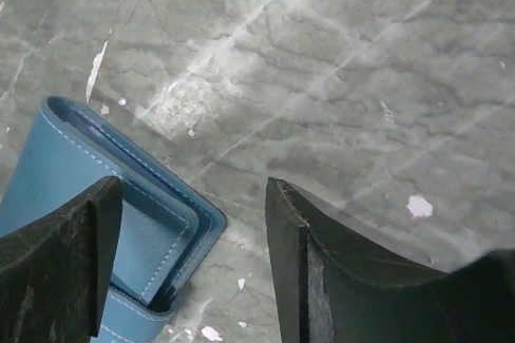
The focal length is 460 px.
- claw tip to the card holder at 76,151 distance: 4 cm
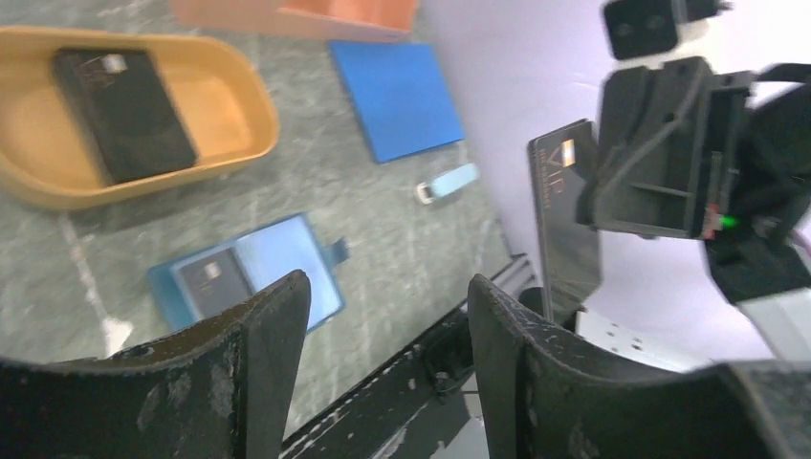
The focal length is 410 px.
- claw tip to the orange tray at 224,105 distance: 29 cm
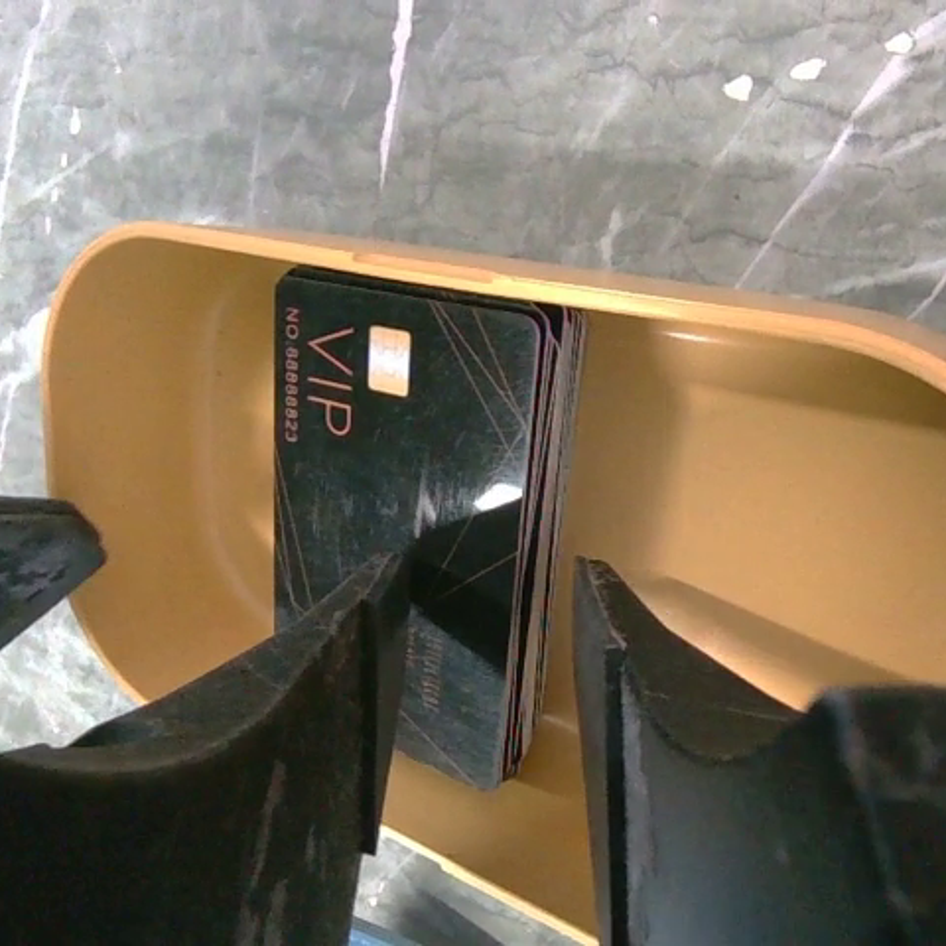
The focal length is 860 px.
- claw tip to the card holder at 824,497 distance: 6 cm
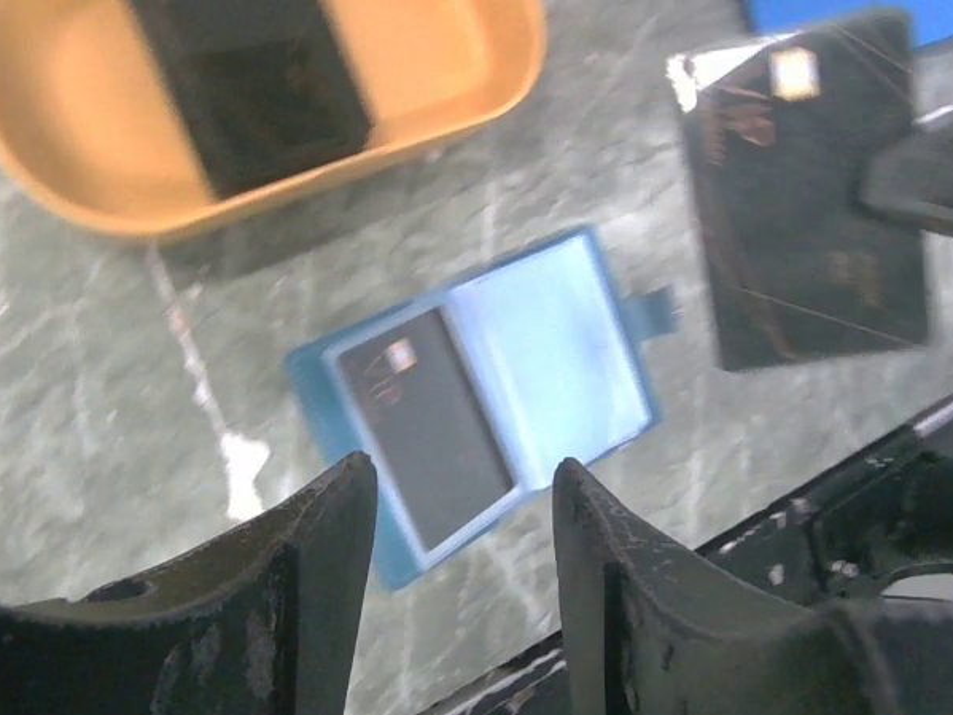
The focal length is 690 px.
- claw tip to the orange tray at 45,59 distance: 20 cm
